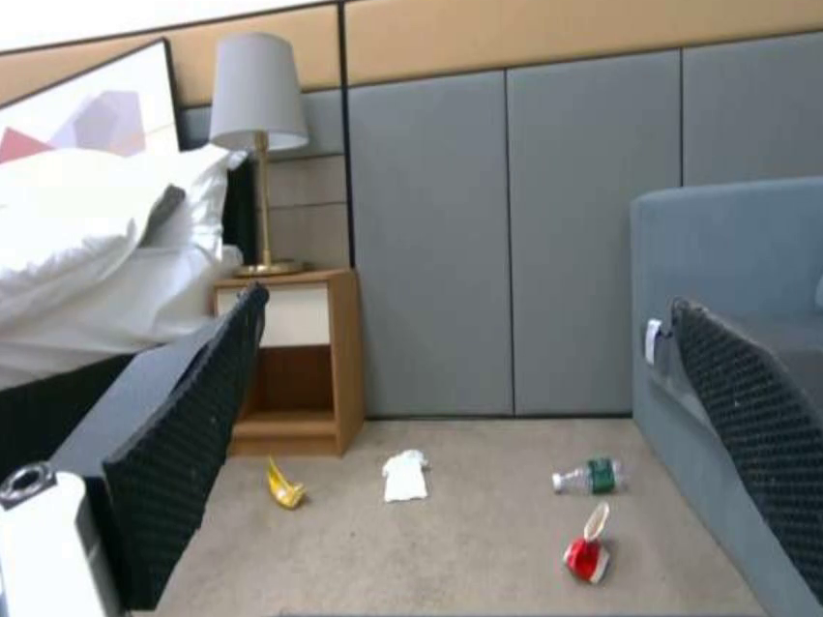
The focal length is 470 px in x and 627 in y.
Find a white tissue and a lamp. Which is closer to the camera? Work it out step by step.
White tissue: pixel (404, 476), depth ≈ 129.2 cm
Lamp: pixel (259, 96), depth ≈ 145.1 cm
Depths: 129.2 < 145.1
Closer: white tissue
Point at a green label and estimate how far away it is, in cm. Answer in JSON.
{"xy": [602, 476], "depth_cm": 117.1}
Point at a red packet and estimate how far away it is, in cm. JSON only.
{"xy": [589, 548], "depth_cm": 87.9}
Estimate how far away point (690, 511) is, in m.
1.08
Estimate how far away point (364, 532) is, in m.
1.07
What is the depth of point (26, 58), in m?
1.81
